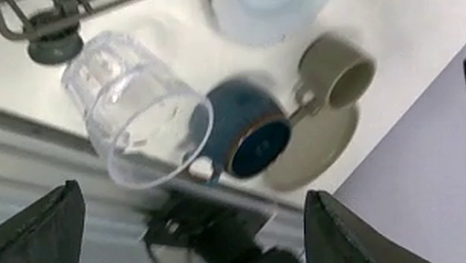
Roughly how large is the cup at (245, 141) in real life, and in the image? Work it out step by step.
Real size ≈ 9.0 cm
Endpoints: (241, 177), (253, 83)
Size in the image = √((253 − 241)² + (177 − 83)²) = 95 px
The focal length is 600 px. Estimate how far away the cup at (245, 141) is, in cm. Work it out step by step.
Depth = focal length × real size / size in the image = 600 × 9.0 / 95 = 56.8 cm
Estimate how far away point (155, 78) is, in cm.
41.1
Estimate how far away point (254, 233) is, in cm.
77.8
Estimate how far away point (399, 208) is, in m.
0.876
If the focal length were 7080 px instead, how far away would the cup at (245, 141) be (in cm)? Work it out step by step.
Depth = focal length × real size / size in the image = 7080 × 9.0 / 95 = 670.7 cm
